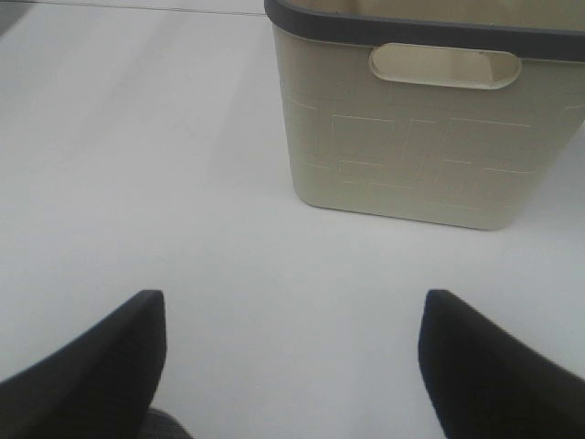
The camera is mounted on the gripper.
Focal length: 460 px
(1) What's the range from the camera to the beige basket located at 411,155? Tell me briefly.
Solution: Maybe 14.3in.
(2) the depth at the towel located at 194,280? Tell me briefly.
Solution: I don't see any towel in this image.
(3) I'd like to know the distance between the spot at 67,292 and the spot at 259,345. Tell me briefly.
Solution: That's roughly 7.1in.
